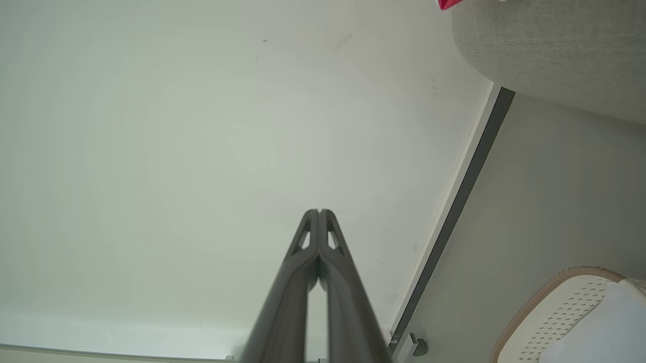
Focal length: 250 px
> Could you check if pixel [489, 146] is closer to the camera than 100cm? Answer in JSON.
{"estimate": true}
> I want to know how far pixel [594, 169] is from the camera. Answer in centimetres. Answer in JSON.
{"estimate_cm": 40.7}
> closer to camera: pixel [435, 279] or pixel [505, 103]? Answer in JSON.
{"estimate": "pixel [505, 103]"}
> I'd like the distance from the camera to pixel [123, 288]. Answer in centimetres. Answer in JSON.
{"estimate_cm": 83.8}
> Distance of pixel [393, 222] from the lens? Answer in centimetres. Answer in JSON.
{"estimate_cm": 76.3}
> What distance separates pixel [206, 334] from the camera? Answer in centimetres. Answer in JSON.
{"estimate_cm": 100.7}
